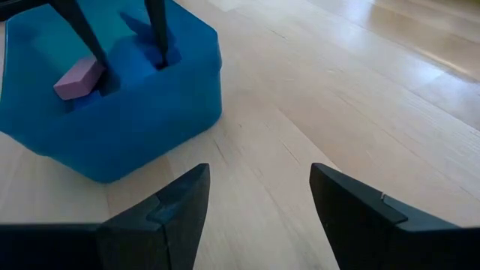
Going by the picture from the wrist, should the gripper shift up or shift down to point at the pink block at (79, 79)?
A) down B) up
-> B
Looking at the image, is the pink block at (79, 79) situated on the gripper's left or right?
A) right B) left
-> B
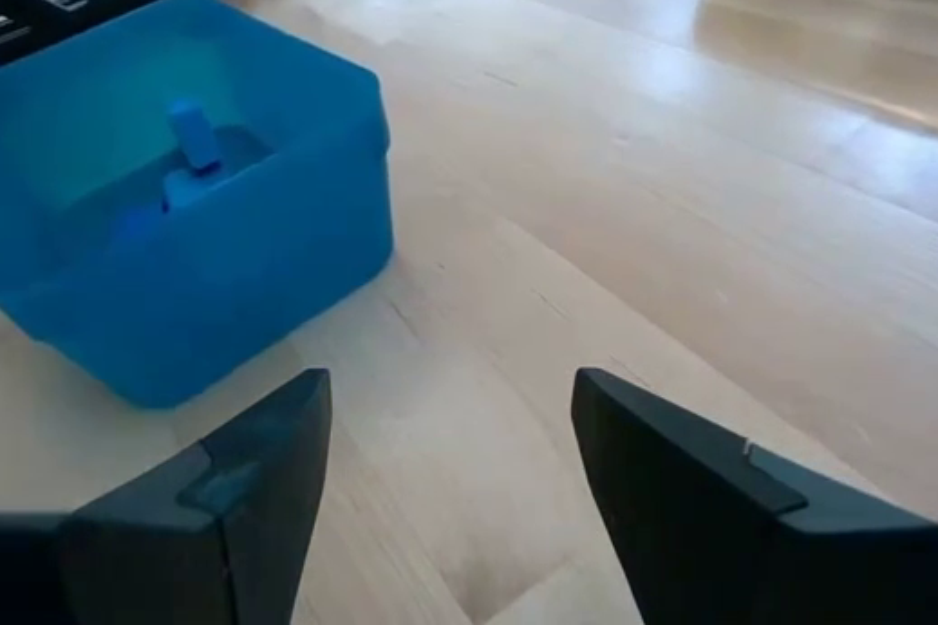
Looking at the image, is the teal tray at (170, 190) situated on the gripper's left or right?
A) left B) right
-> A
